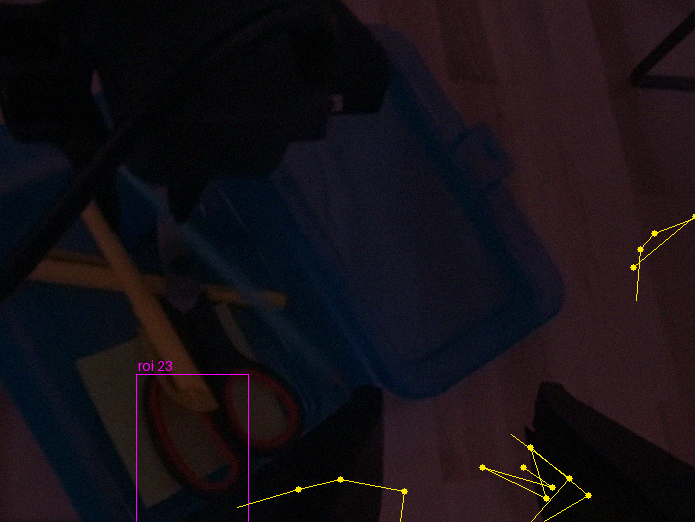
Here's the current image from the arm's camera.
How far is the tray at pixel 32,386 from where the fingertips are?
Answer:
about 24.1 cm
